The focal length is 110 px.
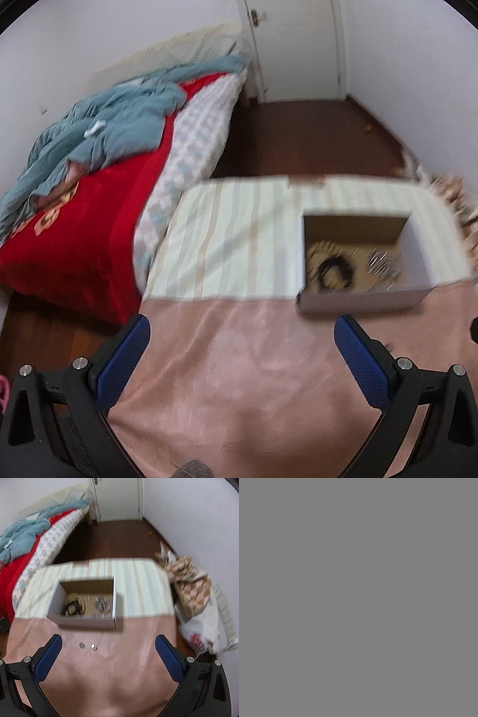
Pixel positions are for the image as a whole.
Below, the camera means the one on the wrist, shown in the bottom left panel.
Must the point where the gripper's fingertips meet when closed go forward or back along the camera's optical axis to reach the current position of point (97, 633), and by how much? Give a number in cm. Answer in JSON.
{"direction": "forward", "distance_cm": 16.6}

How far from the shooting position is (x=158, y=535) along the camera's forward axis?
1.472 m

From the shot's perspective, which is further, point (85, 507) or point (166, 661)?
point (85, 507)

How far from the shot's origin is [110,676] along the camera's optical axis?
22.8 cm

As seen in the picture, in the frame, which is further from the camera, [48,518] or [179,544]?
[48,518]

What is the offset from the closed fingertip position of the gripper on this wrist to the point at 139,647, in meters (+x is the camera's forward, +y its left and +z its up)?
(0.143, -0.064, -0.086)

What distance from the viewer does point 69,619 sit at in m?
0.253

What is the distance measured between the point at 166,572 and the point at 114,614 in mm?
592

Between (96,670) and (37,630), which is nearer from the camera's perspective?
(96,670)

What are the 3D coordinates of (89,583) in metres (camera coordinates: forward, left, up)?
(0.327, 0.090, 0.042)

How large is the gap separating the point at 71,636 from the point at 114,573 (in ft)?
0.863

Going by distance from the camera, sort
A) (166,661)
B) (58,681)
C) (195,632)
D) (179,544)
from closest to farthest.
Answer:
1. (166,661)
2. (58,681)
3. (195,632)
4. (179,544)

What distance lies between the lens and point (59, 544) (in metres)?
0.650

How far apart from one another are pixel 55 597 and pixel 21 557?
0.548 m

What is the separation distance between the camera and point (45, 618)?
318 mm

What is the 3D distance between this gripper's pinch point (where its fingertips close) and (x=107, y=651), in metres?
0.170

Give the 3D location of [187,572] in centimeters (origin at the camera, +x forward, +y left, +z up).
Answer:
(65.0, -45.6, 16.9)

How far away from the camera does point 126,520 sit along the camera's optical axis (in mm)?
1933

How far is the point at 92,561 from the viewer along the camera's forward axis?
46.1 cm

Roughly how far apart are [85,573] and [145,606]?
0.259 m

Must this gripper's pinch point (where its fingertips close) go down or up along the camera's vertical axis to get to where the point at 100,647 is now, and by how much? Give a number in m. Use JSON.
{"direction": "down", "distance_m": 0.088}

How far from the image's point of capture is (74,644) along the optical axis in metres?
0.275

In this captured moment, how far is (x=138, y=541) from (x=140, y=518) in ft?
3.535

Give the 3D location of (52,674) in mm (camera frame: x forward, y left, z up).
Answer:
(220, 179, -213)

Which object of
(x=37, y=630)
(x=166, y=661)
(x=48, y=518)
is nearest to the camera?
(x=166, y=661)

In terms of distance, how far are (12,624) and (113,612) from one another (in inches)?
16.68

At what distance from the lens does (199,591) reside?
1.990 feet
